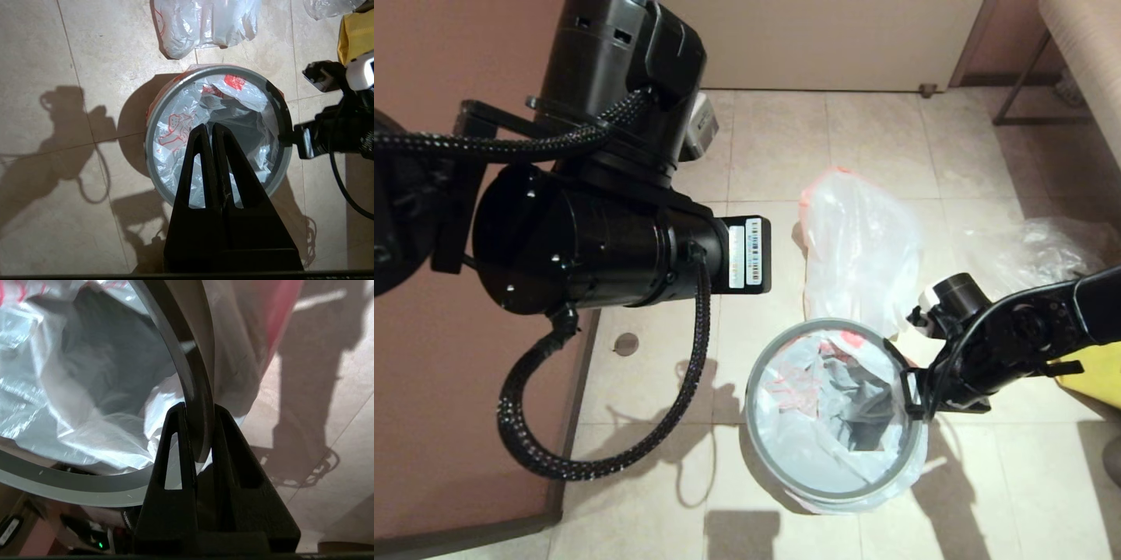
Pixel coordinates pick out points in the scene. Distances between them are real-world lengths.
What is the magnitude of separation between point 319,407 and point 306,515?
21.86 inches

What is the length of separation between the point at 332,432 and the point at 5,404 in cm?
56.8

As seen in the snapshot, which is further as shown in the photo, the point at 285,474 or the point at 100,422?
the point at 285,474

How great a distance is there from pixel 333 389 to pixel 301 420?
9.9 centimetres

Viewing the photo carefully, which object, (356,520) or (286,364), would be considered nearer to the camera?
(286,364)

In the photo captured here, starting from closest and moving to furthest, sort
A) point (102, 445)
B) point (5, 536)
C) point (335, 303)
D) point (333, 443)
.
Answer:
point (102, 445), point (335, 303), point (5, 536), point (333, 443)

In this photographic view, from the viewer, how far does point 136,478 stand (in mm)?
193

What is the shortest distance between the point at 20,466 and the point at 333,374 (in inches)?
17.86

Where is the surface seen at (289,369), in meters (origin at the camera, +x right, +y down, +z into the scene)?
(0.173, -0.085, 0.428)

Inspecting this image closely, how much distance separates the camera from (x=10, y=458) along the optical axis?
0.215 meters

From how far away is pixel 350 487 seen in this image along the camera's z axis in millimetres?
691

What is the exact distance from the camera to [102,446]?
0.618 ft

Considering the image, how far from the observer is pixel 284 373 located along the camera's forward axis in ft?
1.428

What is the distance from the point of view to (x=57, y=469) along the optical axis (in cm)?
21.8

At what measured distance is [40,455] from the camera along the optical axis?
217 millimetres

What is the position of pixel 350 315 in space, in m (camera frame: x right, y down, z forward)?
(0.219, -0.141, 0.342)

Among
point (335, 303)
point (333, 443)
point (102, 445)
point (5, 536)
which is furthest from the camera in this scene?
point (333, 443)

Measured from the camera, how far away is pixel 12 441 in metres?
0.210

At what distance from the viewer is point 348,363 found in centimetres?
39.9

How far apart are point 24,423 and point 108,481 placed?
0.085 metres

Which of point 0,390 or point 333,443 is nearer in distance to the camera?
point 0,390

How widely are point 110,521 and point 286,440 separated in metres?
0.418

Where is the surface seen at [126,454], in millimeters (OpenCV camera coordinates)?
(-44, 25, 183)
